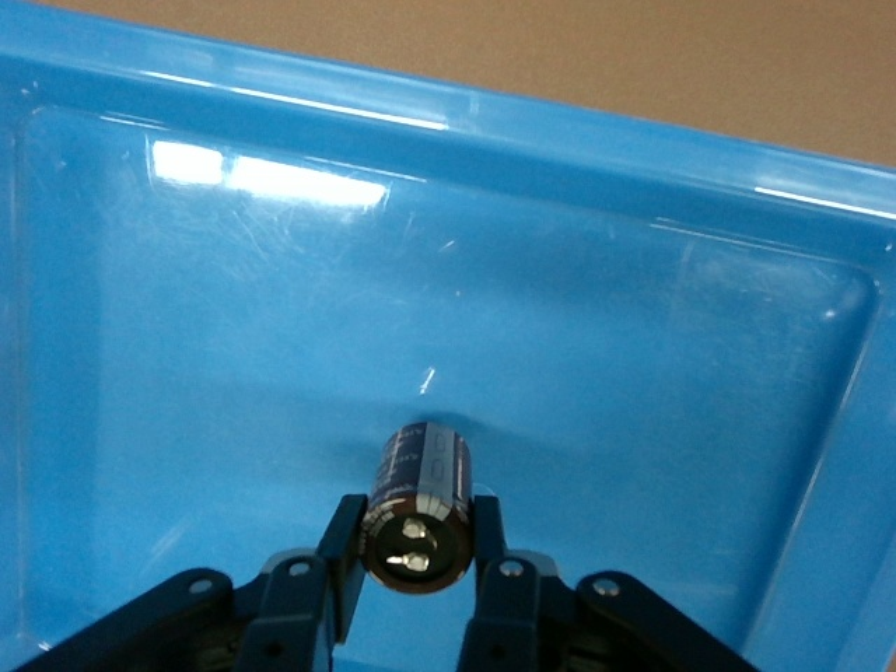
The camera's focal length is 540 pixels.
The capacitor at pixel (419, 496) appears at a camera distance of 132 millimeters.
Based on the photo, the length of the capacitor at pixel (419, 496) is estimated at 49 millimeters.
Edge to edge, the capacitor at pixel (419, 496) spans 26 millimeters.
